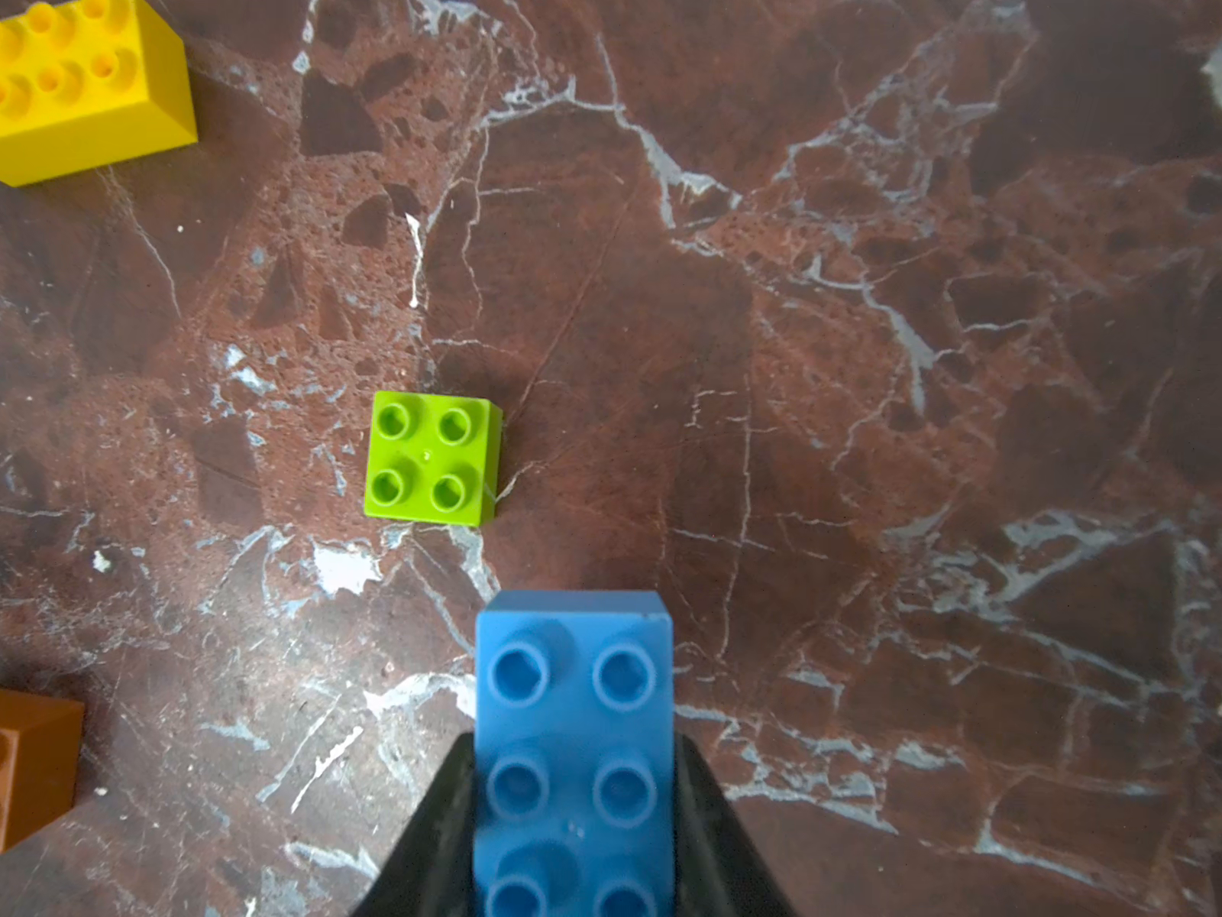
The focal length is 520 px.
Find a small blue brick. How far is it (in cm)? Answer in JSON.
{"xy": [573, 720], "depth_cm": 8.0}
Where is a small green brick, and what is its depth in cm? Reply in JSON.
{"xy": [436, 434], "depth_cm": 13.8}
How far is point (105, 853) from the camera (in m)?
0.159
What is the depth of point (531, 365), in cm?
15.6
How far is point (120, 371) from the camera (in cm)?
16.3
